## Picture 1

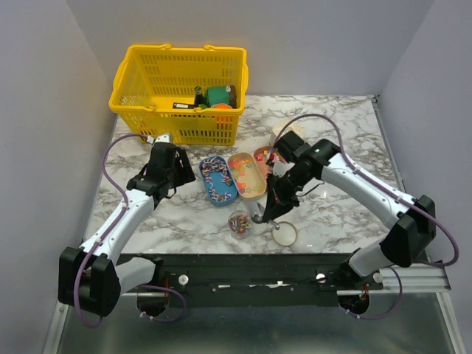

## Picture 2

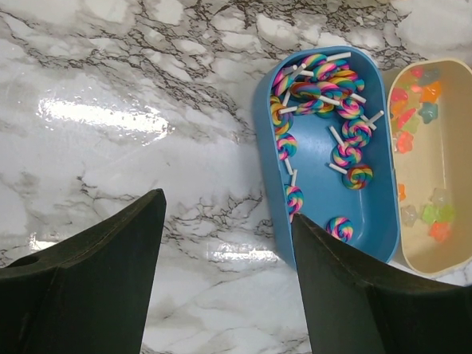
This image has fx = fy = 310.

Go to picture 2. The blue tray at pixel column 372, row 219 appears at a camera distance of 291 millimetres.
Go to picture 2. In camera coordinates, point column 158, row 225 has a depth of 147 millimetres.
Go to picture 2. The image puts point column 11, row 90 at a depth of 220 millimetres.
